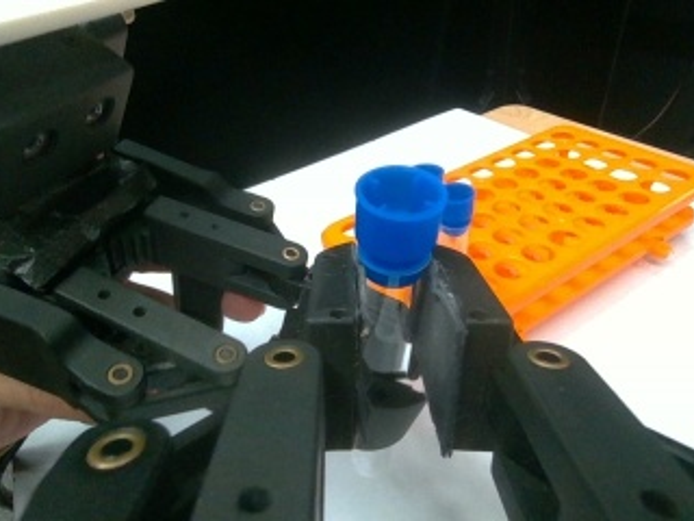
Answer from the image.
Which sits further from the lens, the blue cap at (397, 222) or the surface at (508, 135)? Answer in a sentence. The surface at (508, 135) is further away.
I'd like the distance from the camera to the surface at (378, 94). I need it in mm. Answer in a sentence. Its depth is about 1247 mm.
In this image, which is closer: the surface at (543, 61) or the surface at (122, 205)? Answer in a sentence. The surface at (122, 205) sits closer.
